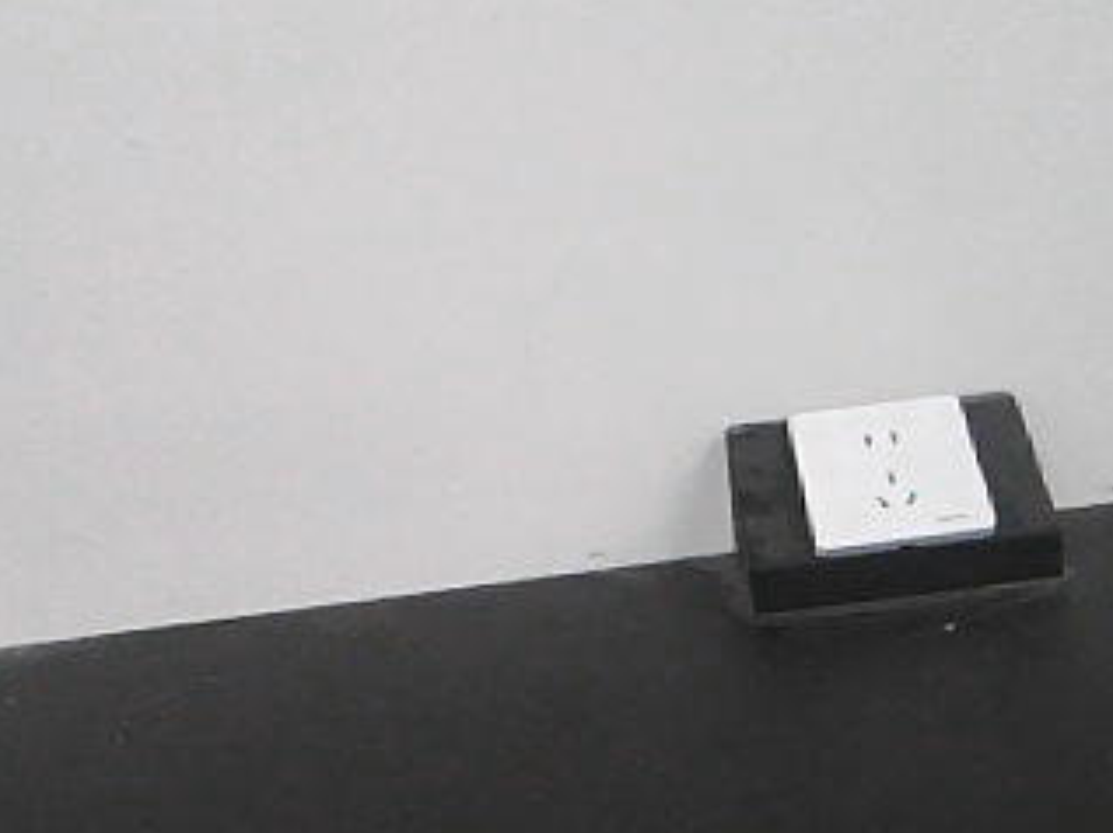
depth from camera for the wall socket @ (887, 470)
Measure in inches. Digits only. 32.6
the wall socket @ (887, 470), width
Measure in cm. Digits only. 8.5
